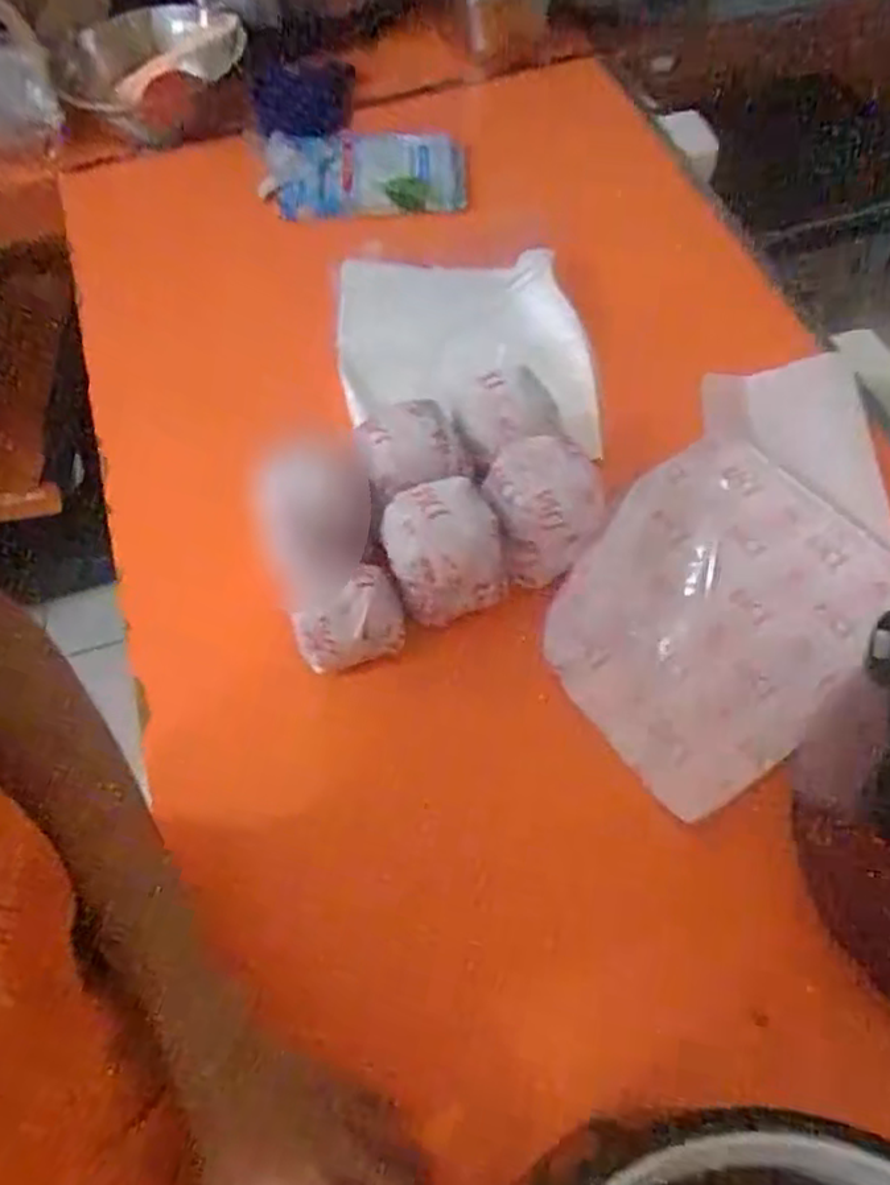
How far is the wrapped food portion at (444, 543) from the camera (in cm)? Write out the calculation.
Edges: (419, 484), (472, 613)
Actual span ≈ 10.7 cm
Span in pixels = √((472 − 419)² + (613 − 484)²) = 139 px
Focal length ≈ 860 px
Depth = focal length × actual span / span in pixels = 860 × 10.7 / 139 = 66.2 cm
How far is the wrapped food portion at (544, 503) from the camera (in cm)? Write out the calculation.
Edges: (514, 441), (560, 578)
Actual span ≈ 11.3 cm
Span in pixels = √((560 − 514)² + (578 − 441)²) = 145 px
Depth = focal length × actual span / span in pixels = 860 × 11.3 / 145 = 67.0 cm
